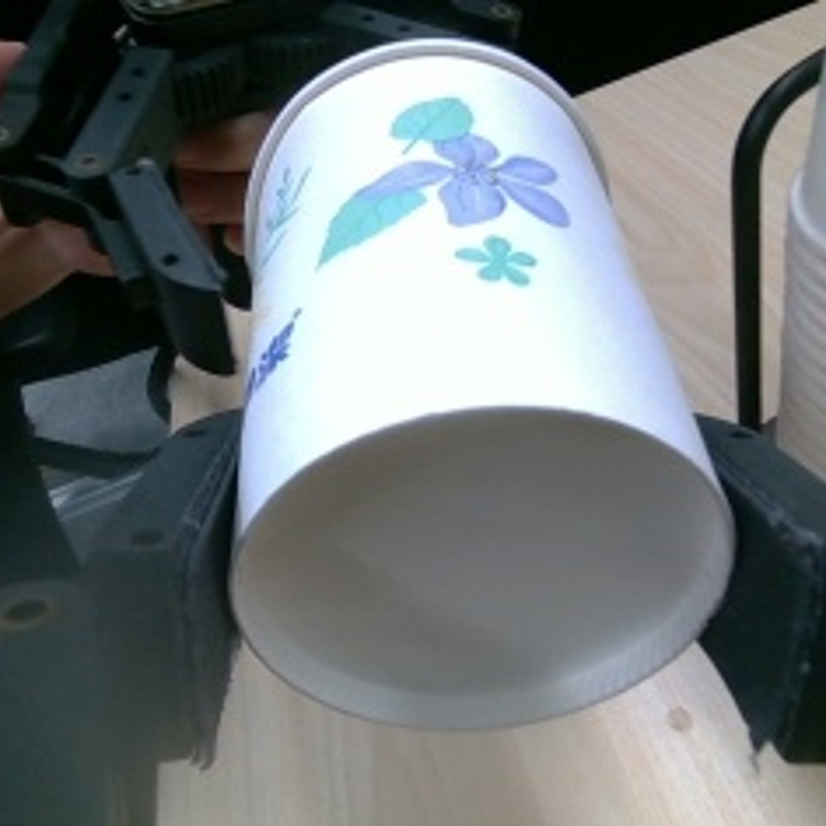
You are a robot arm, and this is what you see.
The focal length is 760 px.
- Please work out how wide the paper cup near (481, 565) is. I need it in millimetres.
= 41
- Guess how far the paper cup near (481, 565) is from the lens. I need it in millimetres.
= 70
